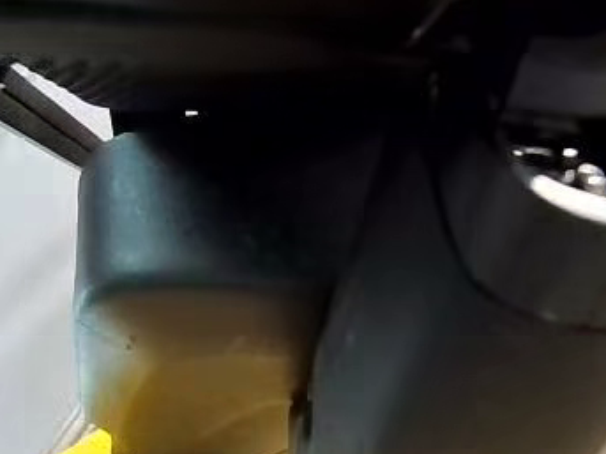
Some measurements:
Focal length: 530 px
Q1. Need depth of pixel 440,331 from the camera.
A: 89 mm
B: 61 mm
A1. B

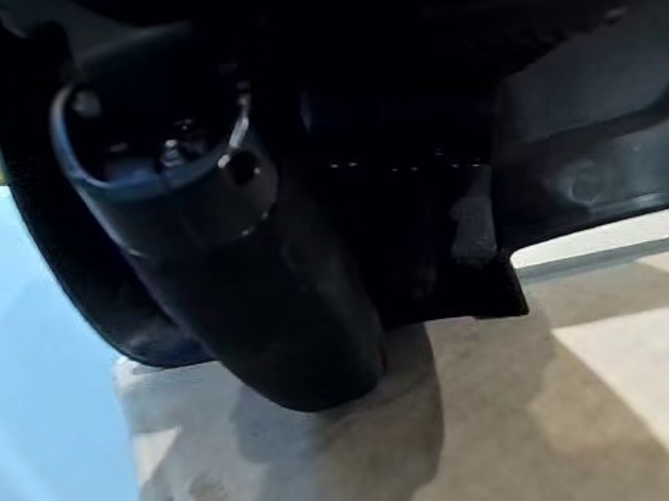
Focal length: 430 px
Q2. Need depth of pixel 611,461 from the camera.
A: 34 mm
B: 18 mm
C: 126 mm
D: 65 mm
A2. D

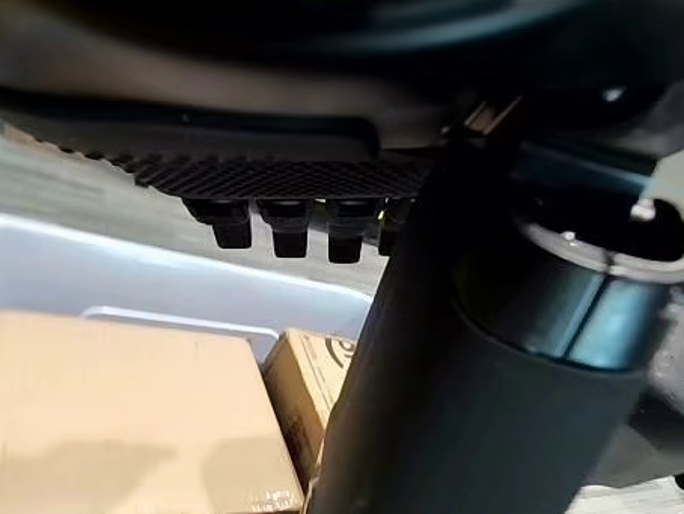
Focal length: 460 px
Q3. Need depth of pixel 190,202 from the camera.
A: 75 mm
B: 123 mm
A3. B

